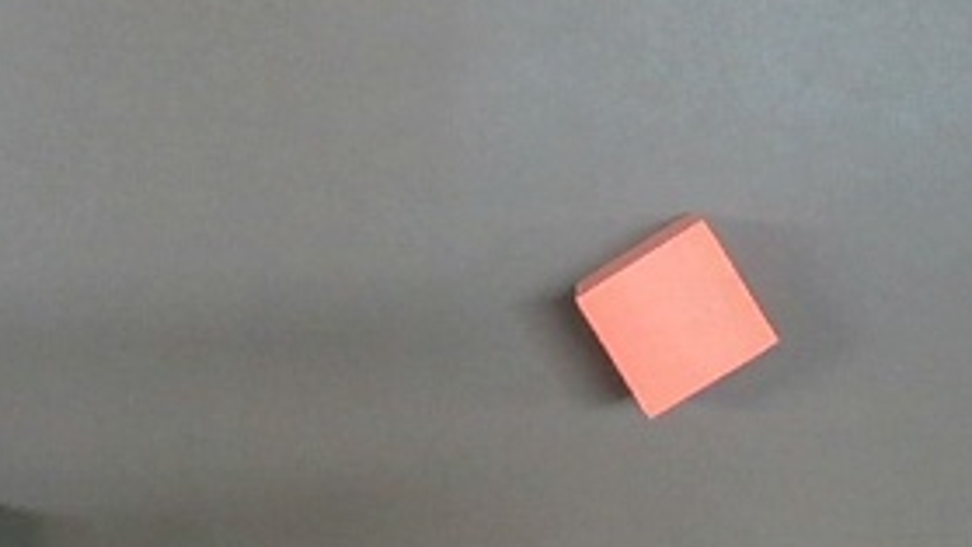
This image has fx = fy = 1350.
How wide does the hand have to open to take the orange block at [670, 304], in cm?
5.9 cm
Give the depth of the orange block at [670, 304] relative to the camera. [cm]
55.0 cm
